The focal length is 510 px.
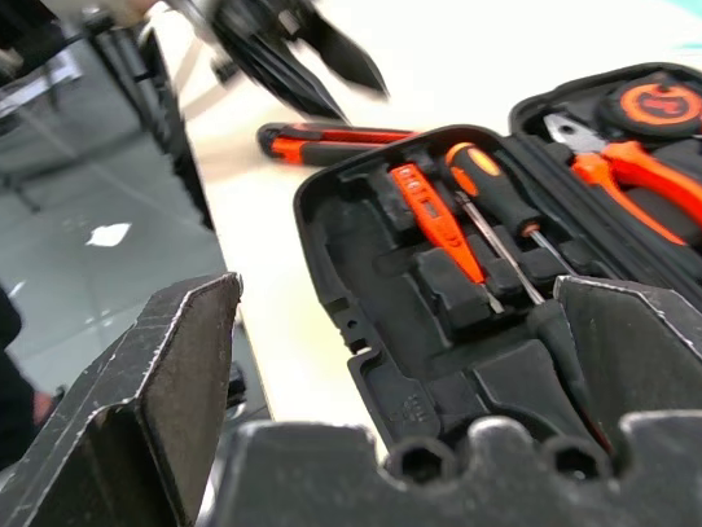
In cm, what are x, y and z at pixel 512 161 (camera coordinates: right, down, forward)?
(9.8, -6.2, 30.9)

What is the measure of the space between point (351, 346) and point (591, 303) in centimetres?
15.5

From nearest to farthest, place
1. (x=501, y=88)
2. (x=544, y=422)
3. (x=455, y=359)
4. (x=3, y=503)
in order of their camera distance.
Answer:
(x=3, y=503) → (x=544, y=422) → (x=455, y=359) → (x=501, y=88)

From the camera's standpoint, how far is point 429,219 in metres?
0.287

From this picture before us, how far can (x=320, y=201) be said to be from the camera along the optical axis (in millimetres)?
320

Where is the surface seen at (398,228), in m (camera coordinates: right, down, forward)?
(0.027, -0.020, 0.294)

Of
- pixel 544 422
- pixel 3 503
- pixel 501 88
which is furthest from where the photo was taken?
pixel 501 88

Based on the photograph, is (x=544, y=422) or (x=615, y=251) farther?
(x=615, y=251)

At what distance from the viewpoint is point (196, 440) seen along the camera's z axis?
0.072m

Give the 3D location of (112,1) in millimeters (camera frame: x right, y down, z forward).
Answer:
(-135, -148, 296)

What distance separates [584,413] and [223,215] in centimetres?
25.3

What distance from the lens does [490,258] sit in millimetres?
266

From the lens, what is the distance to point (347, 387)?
9.81 inches

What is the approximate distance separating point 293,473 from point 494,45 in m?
0.467

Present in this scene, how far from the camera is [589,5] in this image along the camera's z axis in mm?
461

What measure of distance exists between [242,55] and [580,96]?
0.225m

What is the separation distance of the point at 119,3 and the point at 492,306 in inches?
10.51

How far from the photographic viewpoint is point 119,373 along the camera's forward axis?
0.203 ft

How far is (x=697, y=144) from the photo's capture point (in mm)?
293

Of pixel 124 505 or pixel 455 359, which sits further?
pixel 455 359

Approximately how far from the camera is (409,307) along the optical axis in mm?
269

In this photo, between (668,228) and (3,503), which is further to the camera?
(668,228)

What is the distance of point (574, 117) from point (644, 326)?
0.297 meters
